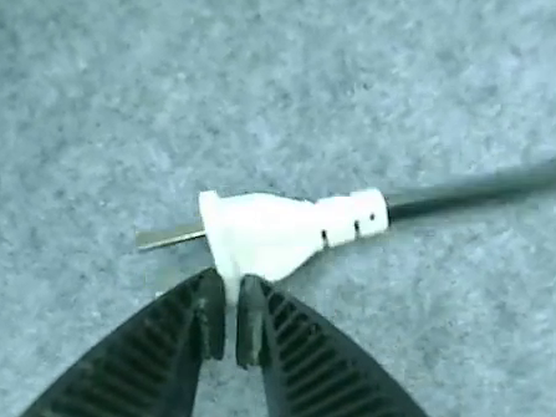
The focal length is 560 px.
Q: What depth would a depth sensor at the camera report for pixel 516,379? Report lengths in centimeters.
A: 13.8 centimeters from the camera.
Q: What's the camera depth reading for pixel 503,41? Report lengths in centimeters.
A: It's about 12.0 centimeters away.
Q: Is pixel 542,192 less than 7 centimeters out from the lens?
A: No.
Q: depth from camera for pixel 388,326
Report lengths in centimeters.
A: The camera is 13.7 centimeters from pixel 388,326.
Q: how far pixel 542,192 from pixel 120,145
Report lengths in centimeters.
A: Best guess: 9.7 centimeters.
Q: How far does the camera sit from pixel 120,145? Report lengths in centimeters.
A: I'd estimate 13.0 centimeters.
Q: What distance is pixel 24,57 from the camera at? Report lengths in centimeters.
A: Maybe 12.6 centimeters.
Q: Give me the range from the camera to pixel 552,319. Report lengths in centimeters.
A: It's 13.4 centimeters away.
